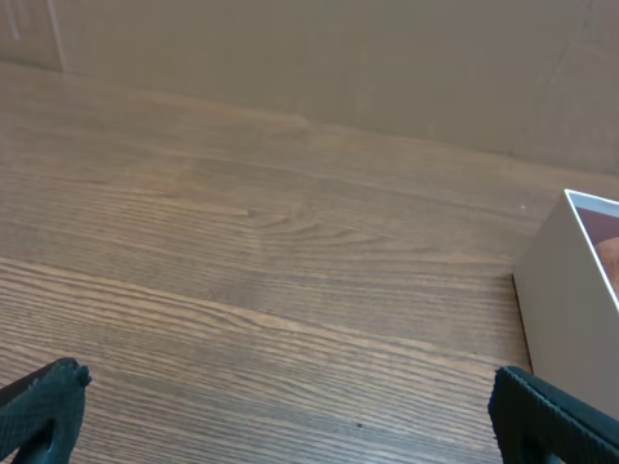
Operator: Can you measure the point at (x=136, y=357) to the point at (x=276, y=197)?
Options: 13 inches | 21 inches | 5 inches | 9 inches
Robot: 9 inches
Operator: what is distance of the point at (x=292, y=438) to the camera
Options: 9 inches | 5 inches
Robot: 9 inches
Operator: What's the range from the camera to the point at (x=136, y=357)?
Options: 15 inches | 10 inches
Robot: 10 inches
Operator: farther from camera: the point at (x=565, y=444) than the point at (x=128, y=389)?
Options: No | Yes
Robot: No
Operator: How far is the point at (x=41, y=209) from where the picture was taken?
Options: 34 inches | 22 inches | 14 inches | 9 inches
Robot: 14 inches
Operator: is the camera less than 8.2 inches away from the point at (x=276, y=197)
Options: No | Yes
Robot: No
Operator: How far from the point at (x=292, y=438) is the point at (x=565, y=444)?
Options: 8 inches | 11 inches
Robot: 8 inches
